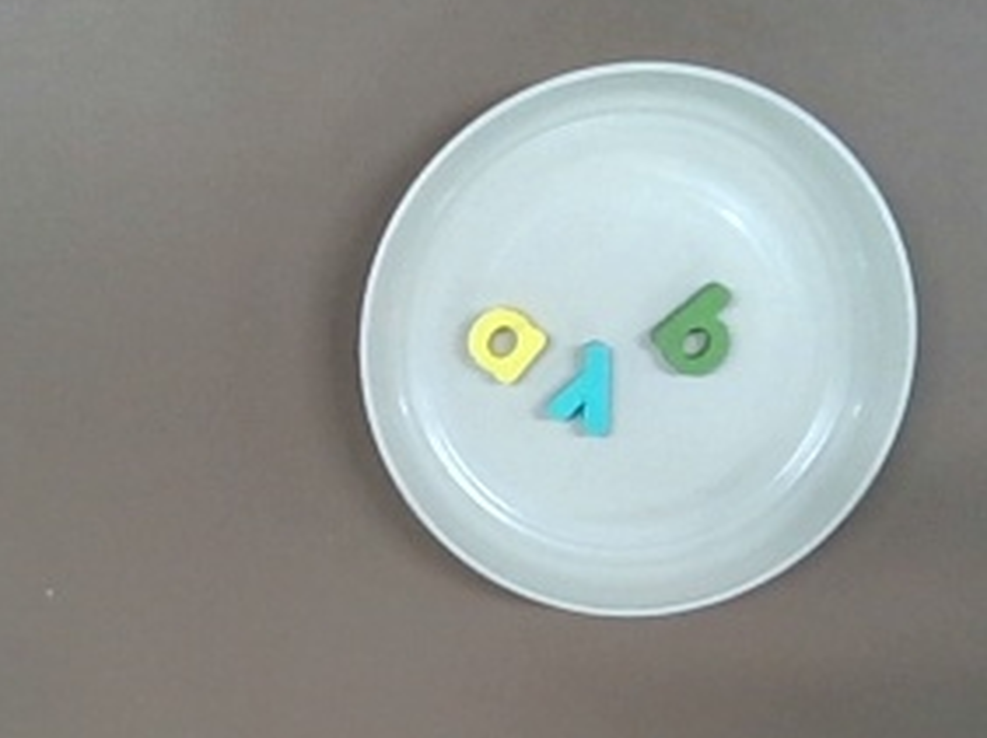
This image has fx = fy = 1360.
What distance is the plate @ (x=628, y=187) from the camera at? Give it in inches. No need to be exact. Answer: 19
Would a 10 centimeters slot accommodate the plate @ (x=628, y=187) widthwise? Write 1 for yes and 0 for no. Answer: 0
